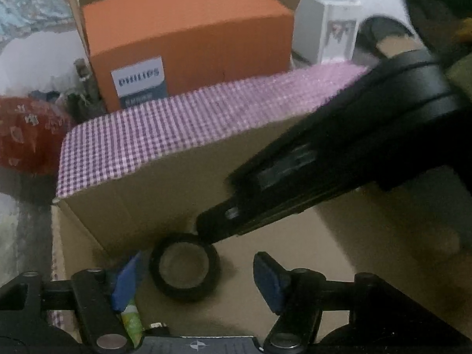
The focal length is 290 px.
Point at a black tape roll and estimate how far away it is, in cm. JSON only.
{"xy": [188, 294], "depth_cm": 24.9}
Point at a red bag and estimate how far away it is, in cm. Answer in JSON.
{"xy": [27, 128], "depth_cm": 77.7}
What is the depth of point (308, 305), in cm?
7.7
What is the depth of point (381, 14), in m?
1.369
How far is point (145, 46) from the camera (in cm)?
49.5
